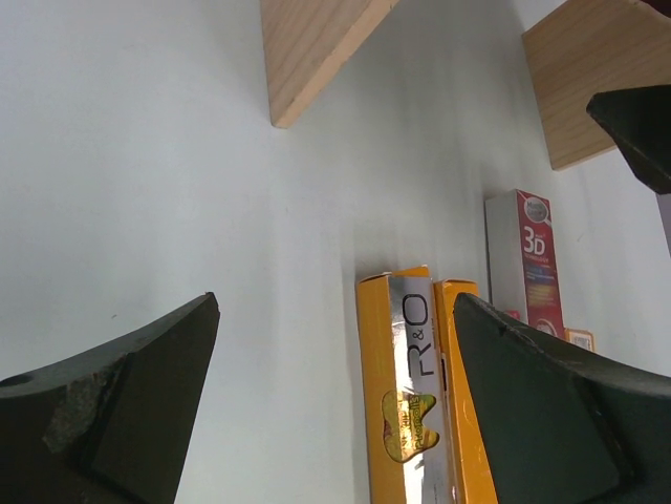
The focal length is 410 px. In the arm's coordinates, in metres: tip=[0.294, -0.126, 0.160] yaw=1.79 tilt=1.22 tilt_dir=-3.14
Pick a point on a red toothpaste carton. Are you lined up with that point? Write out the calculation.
Red toothpaste carton: pixel (520, 240)
Where the gripper would land, going straight down: (224, 336)
Error right in the image ~ 0.270 m
Error up in the image ~ 0.096 m
Image right, in the arm's axes = (cos(yaw), sin(yaw)) = (cos(1.79), sin(1.79)) = (-0.217, 0.976)
Image up, in the arm's axes = (-sin(yaw), cos(yaw)) = (-0.976, -0.217)
Move = error right * image right + error up * image up = 0.270 * (-0.217, 0.976) + 0.096 * (-0.976, -0.217) = (-0.152, 0.243) m
Goal = tip + move = (0.294, -0.126) + (-0.152, 0.243) = (0.142, 0.117) m
Length of the move = sqrt((-0.152)**2 + 0.243**2) = 0.287 m
Lined up (within 0.02 m)? 0.287 >= 0.02, so no
